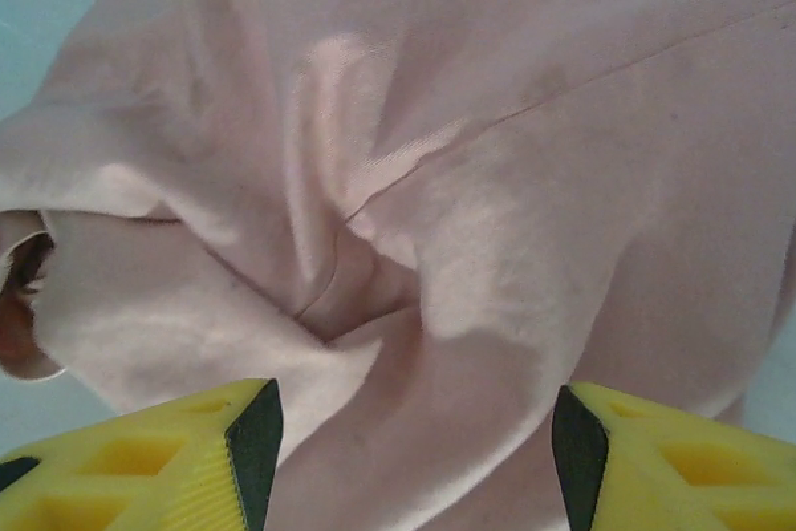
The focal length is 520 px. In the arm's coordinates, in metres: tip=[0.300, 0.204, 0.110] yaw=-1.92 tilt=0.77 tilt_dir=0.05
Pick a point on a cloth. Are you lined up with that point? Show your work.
Cloth: pixel (426, 163)
Where the gripper would land, going straight down: (488, 383)
Offset right in the picture ~ -0.014 m
Offset up in the picture ~ 0.062 m
Picture right, in the arm's axes = (cos(yaw), sin(yaw)) = (cos(-1.92), sin(-1.92)) = (-0.342, -0.940)
Picture up, in the arm's axes = (-sin(yaw), cos(yaw)) = (0.940, -0.342)
Move = offset right * picture right + offset up * picture up = -0.014 * (-0.342, -0.940) + 0.062 * (0.940, -0.342) = (0.063, -0.008) m
New position = tip + move = (0.300, 0.204) + (0.063, -0.008) = (0.363, 0.196) m
Length of the move = sqrt(0.063**2 + (-0.008)**2) = 0.064 m
Lined up (within 0.02 m)? 0.064 >= 0.02, so no
